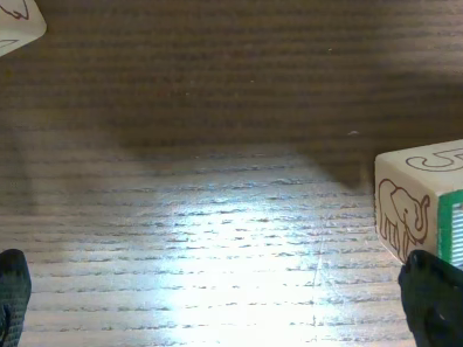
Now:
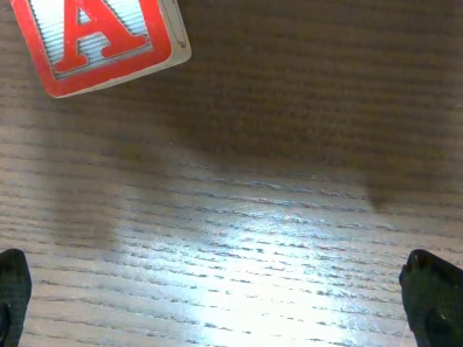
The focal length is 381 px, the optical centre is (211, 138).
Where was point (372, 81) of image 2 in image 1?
[242, 34]
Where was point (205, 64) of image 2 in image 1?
[64, 37]
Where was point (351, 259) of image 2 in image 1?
[252, 219]
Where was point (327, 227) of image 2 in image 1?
[224, 190]
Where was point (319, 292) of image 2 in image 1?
[227, 257]
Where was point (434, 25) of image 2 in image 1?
out of view
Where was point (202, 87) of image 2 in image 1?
[66, 62]
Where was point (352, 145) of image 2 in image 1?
[233, 103]
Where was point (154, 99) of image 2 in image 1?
[17, 82]
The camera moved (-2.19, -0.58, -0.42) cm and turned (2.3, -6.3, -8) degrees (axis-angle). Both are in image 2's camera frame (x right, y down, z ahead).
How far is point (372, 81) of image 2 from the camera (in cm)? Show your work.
Match in image 1: (242, 34)
Lens distortion: small
Without the rotation = (242, 34) rotated by (-2.3, 6.3, 8) degrees = (297, 57)
Parallax in x = 297 - 372 = -75 px
Pixels from centre = 297 - 211 = 86 px
Depth = (focal length * move right - pixels from centre * move ahead) / parallax = (381 * (-2.19) - 86 * (-0.42)) / (-75) = (-834.39 - (-36.12)) / (-75) = -798.27 / (-75) = 10.6 cm
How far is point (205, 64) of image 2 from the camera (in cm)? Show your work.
Match in image 1: (64, 37)
Lens distortion: small
Without the rotation = (64, 37) rotated by (-2.3, 6.3, 8) degrees = (125, 40)
Parallax in x = 125 - 205 = -80 px
Pixels from centre = 125 - 211 = -86 px
Depth = (focal length * move right - pixels from centre * move ahead) / parallax = (381 * (-2.19) - (-86) * (-0.42)) / (-80) = (-834.39 - 36.12) / (-80) = -870.51 / (-80) = 10.9 cm
